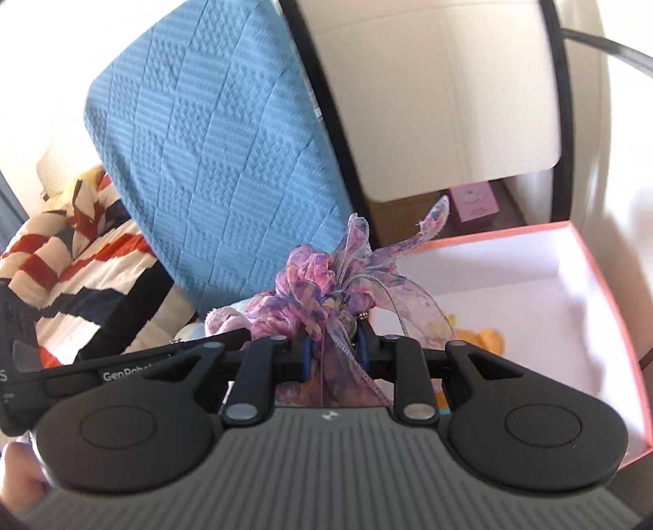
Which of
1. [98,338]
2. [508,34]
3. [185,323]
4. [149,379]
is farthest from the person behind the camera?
[185,323]

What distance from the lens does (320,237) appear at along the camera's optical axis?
0.38 m

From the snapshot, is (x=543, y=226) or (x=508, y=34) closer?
(x=508, y=34)

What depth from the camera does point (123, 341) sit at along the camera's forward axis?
0.45 metres

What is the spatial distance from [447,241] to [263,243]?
25.6cm

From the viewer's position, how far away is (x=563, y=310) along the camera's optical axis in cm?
34.9

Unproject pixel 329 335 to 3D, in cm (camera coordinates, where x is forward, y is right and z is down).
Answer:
(11.1, -0.1, 3.1)

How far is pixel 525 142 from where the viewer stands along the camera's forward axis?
32.0 cm

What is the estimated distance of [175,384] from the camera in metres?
0.06

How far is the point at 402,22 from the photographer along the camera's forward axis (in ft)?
0.87

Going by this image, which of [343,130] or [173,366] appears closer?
[173,366]

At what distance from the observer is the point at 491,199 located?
3.167 feet

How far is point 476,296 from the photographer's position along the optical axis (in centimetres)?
43.4

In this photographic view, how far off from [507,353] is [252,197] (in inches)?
16.20

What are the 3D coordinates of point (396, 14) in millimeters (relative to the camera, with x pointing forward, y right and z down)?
(260, 76, -275)

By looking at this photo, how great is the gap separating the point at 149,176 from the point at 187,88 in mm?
162

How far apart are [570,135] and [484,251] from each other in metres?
0.22

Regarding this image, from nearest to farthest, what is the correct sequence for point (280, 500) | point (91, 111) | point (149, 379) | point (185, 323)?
point (280, 500)
point (149, 379)
point (91, 111)
point (185, 323)

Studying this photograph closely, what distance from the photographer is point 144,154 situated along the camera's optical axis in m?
0.37

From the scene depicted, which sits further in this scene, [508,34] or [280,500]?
[508,34]

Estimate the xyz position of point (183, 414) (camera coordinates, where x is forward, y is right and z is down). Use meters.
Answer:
(0.051, -0.031, 0.034)

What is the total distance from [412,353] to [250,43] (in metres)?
0.31

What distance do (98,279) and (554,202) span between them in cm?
94.4
